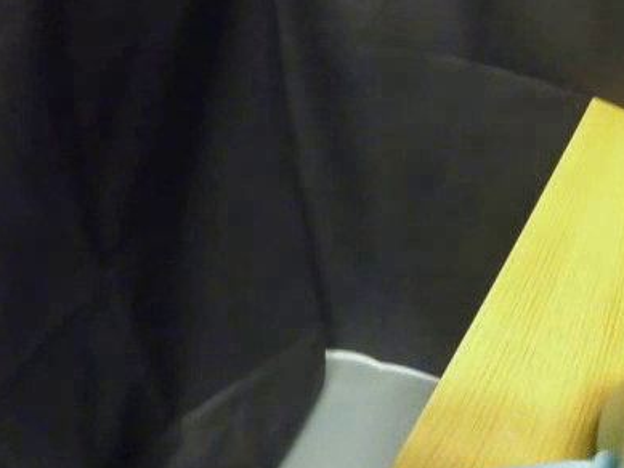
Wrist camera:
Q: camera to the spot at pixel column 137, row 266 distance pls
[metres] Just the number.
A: 0.539
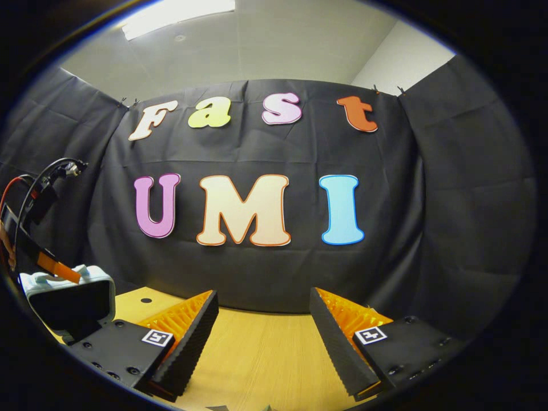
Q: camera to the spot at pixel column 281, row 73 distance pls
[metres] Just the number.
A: 1.769
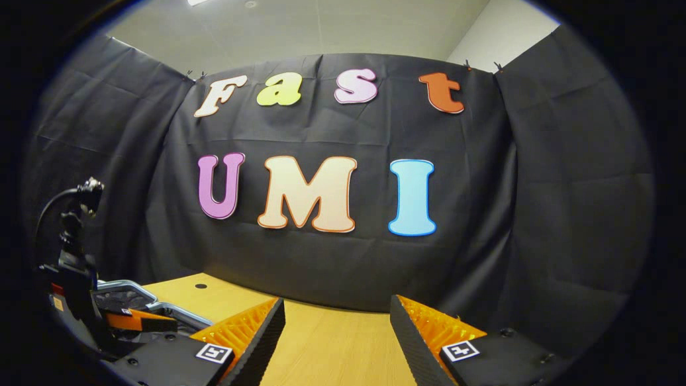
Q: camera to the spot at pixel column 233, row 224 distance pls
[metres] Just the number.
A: 0.756
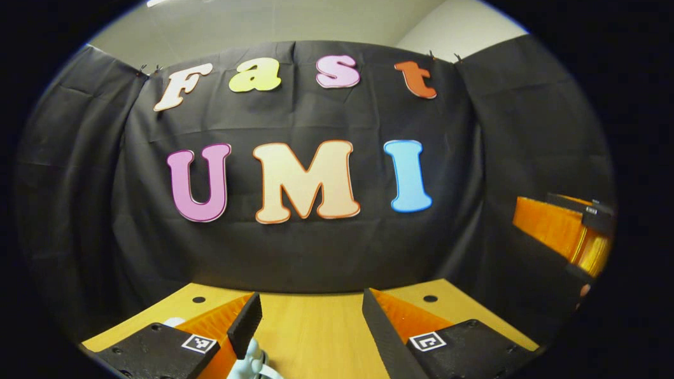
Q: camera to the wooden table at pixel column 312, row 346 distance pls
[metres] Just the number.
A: 0.351
